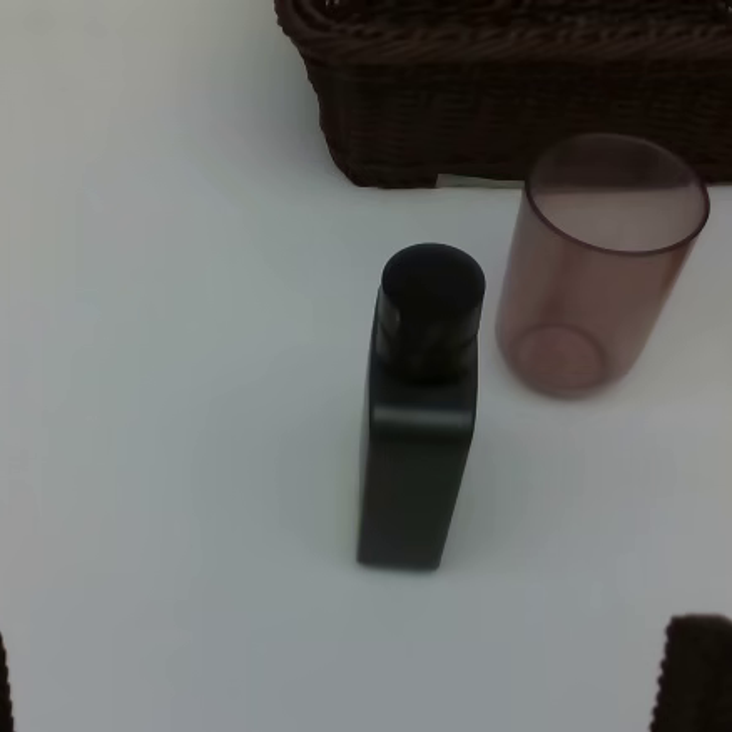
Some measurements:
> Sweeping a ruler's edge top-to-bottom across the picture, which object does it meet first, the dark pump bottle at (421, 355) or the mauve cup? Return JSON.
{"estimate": "the mauve cup"}
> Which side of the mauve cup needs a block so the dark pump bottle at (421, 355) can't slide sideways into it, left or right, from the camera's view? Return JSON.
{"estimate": "left"}
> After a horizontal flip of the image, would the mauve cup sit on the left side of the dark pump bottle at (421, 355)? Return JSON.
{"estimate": "yes"}
